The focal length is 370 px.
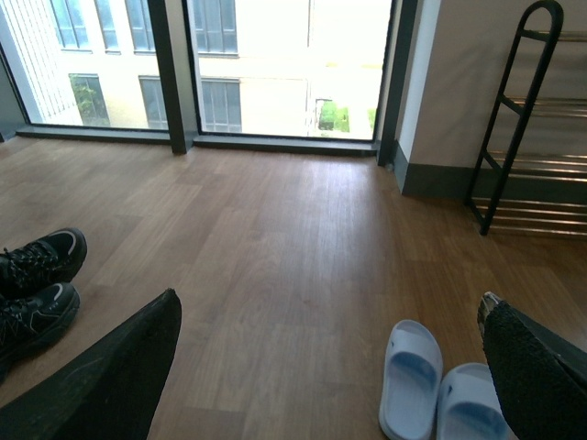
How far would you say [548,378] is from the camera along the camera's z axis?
73mm

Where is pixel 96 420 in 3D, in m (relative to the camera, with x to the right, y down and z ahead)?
(-0.035, 0.035, 0.065)

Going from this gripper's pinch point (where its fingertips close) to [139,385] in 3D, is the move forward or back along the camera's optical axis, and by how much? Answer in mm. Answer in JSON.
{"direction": "back", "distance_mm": 23}

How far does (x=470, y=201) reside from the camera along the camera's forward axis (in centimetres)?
115.8

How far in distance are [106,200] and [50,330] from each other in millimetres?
564

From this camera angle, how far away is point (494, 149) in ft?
3.812

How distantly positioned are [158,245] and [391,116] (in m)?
0.945

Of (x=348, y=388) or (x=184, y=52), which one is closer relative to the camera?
(x=348, y=388)

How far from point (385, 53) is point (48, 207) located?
1.314 meters

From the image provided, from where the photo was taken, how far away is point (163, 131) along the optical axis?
169.1cm

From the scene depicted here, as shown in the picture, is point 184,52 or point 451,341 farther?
point 184,52

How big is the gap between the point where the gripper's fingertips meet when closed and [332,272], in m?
0.762

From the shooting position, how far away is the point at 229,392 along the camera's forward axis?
0.608 meters

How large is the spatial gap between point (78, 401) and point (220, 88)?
1.763 m

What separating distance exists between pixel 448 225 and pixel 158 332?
3.481ft

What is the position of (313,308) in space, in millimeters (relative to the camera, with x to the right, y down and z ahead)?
(41, 174, 762)

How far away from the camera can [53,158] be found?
142.6 cm

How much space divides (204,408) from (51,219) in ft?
2.551

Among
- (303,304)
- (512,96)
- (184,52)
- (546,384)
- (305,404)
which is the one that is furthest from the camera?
(184,52)

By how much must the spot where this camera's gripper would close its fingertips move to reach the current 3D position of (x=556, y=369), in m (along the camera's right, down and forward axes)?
(0.042, 0.007, -0.031)

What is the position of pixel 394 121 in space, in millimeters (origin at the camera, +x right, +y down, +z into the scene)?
(380, -387, 1372)

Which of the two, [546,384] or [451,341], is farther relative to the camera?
[451,341]

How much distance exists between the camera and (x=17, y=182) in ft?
4.055

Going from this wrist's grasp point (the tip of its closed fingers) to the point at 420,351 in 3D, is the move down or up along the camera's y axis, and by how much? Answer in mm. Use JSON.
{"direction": "down", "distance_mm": 185}

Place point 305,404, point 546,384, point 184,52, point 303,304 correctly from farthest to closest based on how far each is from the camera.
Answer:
point 184,52, point 303,304, point 305,404, point 546,384

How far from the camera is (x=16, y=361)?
655 millimetres

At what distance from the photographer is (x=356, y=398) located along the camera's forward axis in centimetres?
60.5
